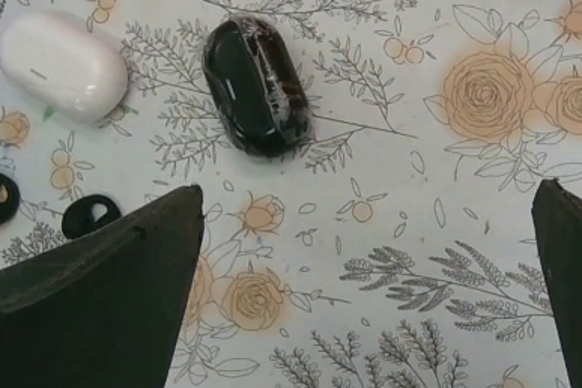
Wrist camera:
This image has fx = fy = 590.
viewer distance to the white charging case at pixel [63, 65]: 11 inches
